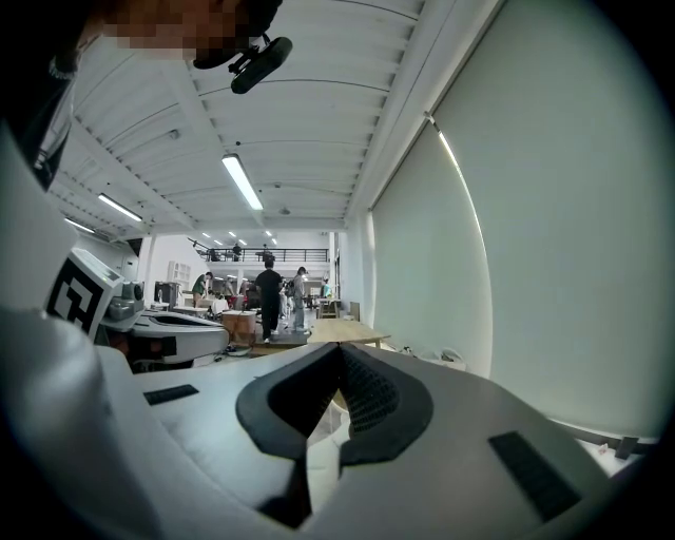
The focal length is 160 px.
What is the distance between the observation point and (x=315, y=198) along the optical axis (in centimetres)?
280.1

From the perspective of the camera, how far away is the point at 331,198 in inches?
111.51

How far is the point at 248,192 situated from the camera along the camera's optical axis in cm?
194.0

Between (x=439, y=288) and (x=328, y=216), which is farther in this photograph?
(x=328, y=216)

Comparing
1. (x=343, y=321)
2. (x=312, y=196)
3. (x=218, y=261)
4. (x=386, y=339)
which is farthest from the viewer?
(x=218, y=261)

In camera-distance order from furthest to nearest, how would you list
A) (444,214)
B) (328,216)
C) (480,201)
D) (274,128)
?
(328,216) > (274,128) > (444,214) > (480,201)

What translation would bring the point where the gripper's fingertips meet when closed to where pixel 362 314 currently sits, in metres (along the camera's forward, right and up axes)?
(2.349, 0.400, -0.758)

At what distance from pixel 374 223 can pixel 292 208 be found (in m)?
1.72

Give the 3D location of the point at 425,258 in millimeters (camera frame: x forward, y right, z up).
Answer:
(1258, 750, 44)

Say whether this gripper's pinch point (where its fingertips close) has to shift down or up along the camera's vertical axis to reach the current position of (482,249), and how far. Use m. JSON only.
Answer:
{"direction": "up", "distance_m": 0.137}

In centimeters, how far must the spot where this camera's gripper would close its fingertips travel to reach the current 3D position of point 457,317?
117.8

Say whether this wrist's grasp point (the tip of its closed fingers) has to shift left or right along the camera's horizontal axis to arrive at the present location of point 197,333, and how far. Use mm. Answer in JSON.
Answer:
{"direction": "left", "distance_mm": 126}

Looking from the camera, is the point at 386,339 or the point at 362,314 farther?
the point at 362,314

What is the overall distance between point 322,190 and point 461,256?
2.33 metres

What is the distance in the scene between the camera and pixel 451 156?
33.54 inches

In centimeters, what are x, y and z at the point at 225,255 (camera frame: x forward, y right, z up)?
(466.0, -374.5, 27.7)

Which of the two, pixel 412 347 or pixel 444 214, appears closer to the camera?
pixel 444 214

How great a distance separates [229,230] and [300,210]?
5.997ft

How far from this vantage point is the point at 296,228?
3489 mm

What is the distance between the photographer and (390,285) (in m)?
1.90

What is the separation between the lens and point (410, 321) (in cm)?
145.4

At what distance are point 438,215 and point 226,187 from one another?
3.05 m

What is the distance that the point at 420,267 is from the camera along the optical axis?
133.5 centimetres

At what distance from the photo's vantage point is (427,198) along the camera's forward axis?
1188mm

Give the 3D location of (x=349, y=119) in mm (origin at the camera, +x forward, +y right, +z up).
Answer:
(1318, 125, 1504)

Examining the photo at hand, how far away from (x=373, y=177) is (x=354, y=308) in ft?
7.16

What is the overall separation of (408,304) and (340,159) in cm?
196.9
